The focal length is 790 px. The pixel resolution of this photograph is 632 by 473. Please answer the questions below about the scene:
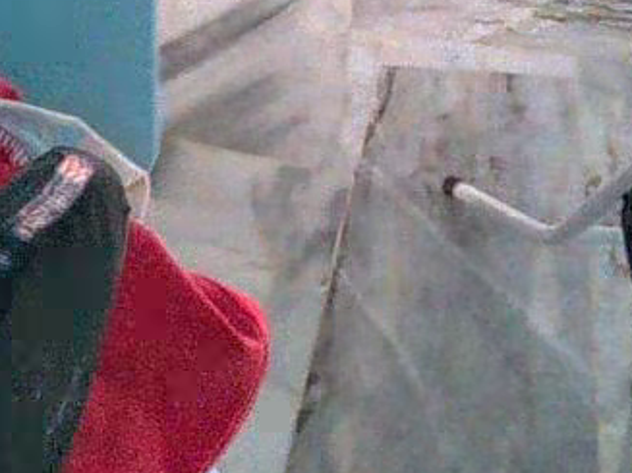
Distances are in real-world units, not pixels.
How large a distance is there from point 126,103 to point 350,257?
632mm

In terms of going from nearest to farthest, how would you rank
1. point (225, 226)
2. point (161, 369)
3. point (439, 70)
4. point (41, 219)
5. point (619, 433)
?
1. point (41, 219)
2. point (161, 369)
3. point (619, 433)
4. point (225, 226)
5. point (439, 70)

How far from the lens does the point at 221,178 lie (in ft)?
3.47

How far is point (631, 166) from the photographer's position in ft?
2.01

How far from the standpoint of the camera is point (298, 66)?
1216 millimetres

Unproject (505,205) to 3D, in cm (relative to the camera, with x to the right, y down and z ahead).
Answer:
(22.9, -3.8, 94.4)

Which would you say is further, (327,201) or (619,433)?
(327,201)

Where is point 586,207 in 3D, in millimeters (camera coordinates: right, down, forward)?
(251, -27, 723)

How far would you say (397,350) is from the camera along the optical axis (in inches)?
35.50

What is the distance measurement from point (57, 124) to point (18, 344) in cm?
15.0

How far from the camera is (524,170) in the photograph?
106.7 centimetres

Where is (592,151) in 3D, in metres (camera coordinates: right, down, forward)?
(0.389, -0.120, 1.090)

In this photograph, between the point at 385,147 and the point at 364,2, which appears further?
the point at 364,2

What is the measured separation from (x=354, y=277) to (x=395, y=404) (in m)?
0.17

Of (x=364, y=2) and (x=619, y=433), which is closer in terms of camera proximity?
(x=619, y=433)

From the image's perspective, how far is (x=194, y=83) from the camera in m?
1.19

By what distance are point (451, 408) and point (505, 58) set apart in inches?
23.97

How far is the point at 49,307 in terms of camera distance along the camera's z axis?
77 mm

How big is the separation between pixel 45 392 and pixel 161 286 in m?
0.11

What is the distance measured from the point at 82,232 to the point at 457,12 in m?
1.30

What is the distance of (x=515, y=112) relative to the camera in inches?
44.92

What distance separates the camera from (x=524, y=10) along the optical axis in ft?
4.28

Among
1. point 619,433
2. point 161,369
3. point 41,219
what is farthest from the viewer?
point 619,433
